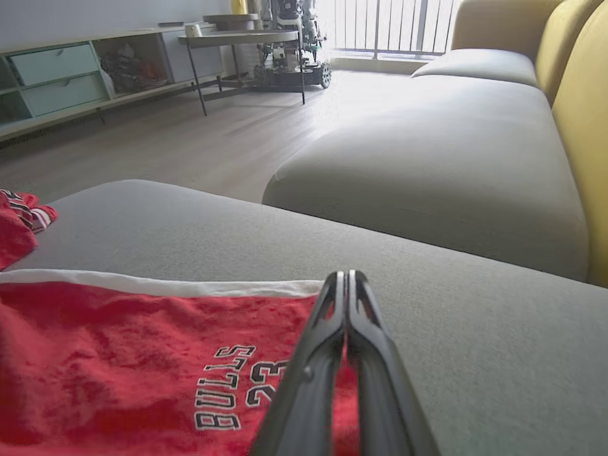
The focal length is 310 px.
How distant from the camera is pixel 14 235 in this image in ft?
1.179

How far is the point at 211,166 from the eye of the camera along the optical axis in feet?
5.142

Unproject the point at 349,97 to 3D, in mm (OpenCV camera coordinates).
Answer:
(369, -1045, 2572)

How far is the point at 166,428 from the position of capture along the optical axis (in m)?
0.164

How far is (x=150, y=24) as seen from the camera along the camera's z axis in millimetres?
2562

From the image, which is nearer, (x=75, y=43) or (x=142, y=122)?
(x=75, y=43)

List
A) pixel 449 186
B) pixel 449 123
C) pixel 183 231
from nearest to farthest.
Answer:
pixel 183 231
pixel 449 186
pixel 449 123

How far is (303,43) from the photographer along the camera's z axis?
2.725m

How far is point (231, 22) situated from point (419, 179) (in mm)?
2789

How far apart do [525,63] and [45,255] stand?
6.799 feet

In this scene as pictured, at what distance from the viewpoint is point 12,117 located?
5.960ft

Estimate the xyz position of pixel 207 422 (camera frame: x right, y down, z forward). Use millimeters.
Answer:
(-52, 105, 165)

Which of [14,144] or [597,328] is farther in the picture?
[14,144]

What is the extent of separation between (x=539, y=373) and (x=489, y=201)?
0.315 metres

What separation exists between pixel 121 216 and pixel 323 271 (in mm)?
284

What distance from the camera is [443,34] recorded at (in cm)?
316.4

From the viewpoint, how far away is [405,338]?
219mm

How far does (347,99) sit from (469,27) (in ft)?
3.222

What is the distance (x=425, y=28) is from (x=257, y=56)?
1751mm

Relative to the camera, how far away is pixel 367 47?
3.587 meters

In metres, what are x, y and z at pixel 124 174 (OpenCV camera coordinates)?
(-0.825, -0.244, 1.562)

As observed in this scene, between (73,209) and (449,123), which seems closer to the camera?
(73,209)

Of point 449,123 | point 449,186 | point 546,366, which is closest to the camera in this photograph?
point 546,366
